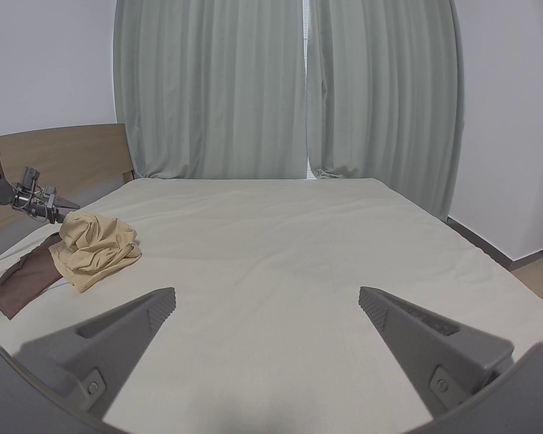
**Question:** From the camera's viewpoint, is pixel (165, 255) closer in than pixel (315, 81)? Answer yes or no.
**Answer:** yes

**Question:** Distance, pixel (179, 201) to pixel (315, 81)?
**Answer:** 116.1 centimetres

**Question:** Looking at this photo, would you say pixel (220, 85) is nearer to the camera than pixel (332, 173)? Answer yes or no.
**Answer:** yes

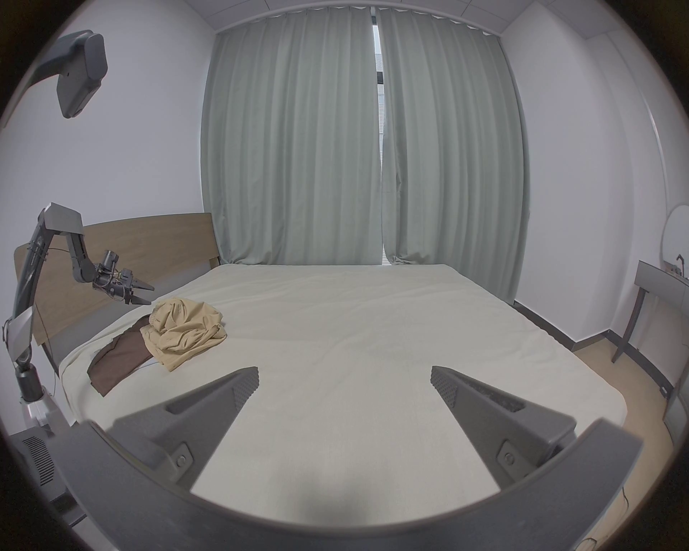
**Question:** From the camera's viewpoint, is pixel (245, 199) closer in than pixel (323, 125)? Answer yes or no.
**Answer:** no

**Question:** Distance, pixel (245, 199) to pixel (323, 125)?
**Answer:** 83.8 centimetres

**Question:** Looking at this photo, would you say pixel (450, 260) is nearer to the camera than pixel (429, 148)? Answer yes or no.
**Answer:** no

